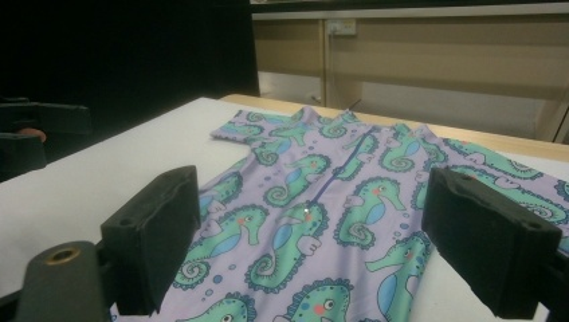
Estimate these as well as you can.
- viewer distance to the point at (412, 283): 223 millimeters.
- the point at (173, 30) depth from viewpoint: 925 millimeters.
- the point at (310, 50) z distance from camera: 1868 millimeters.
- the point at (416, 294) depth (from camera): 228 millimeters.
- 3D dist the point at (412, 283) to the point at (310, 50): 1833 millimeters.
- est. distance the point at (173, 30) to the point at (271, 38): 1170 millimeters.
- the point at (336, 42) compared to the point at (298, 250), nearer: The point at (298, 250).
- measured depth of the point at (271, 38): 1983 millimeters.
